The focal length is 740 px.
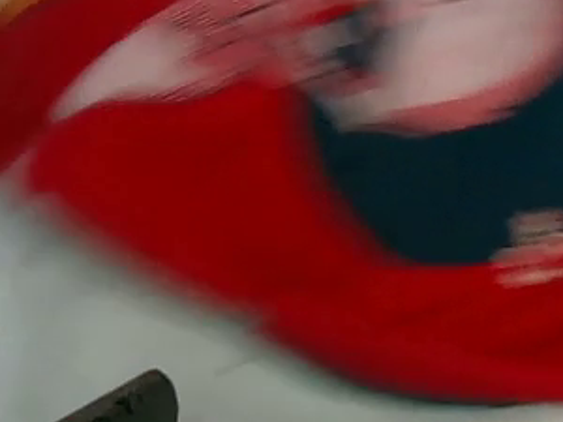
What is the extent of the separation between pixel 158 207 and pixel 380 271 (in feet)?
0.25

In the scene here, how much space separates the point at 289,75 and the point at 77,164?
7.8 cm

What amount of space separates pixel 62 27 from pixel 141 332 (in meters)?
0.16

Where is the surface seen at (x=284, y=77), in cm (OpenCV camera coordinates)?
(0.1, -4.7, 27.5)

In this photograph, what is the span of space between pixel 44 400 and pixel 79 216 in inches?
6.88

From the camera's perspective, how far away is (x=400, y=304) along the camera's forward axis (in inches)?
9.28

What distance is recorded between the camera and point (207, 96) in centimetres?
27.1

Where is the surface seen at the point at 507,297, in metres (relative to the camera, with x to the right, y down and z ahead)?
(0.072, 0.028, 0.234)

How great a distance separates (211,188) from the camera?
10.13 inches

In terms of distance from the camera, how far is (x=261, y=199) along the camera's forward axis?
253mm

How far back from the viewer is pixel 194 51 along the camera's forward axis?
0.29 meters

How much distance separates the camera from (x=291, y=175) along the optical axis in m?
0.26

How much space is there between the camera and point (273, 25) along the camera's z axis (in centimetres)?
29.3

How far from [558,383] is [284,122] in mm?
127

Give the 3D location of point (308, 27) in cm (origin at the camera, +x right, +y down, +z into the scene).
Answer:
(1.0, -6.9, 29.0)

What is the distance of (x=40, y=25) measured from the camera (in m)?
0.34

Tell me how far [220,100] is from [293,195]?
0.04 m

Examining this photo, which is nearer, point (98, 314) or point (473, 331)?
point (473, 331)

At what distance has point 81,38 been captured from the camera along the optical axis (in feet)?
1.05
